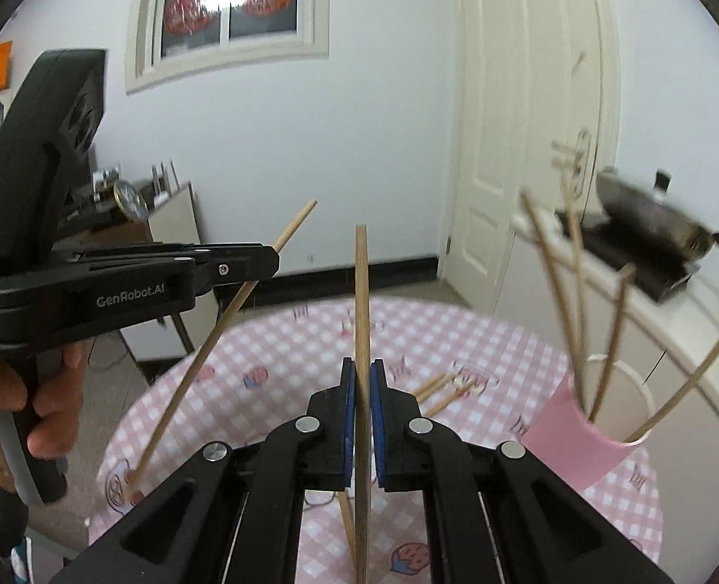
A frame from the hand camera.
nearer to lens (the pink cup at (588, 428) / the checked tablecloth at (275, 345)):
The pink cup.
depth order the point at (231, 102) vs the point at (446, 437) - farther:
The point at (231, 102).
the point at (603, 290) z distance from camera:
34 centimetres.
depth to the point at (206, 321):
128 centimetres.
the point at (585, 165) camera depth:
70 centimetres.
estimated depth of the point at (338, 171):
141 centimetres.
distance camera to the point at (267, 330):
36 centimetres.
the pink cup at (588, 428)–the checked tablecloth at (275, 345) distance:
31 centimetres.
